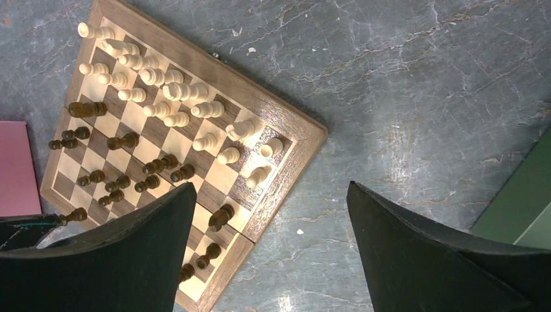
Input: Quick one: depth of the spot at <229, 277>? Roughly is fine. Reply in plain English.
Output: In this image, the depth of the spot at <229, 277> is roughly 325 millimetres.
Input: Compute the depth of the spot at <396, 118> in camera coordinates. Roughly is fine. Reply in plain English.
Output: The distance between the lens and the spot at <396, 118> is 264 millimetres.
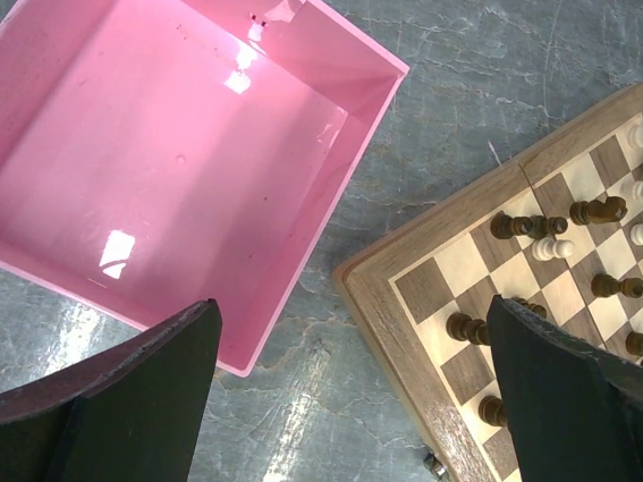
Input: Quick one: depth of the spot at <243, 33>? Roughly is fine. Reply in plain English.
Output: In this image, the depth of the spot at <243, 33> is roughly 281 millimetres.
Input: Compute the depth of the spot at <533, 136> in camera coordinates. Roughly is fine. Reply in plain English.
Output: The distance between the lens and the spot at <533, 136> is 351 millimetres.
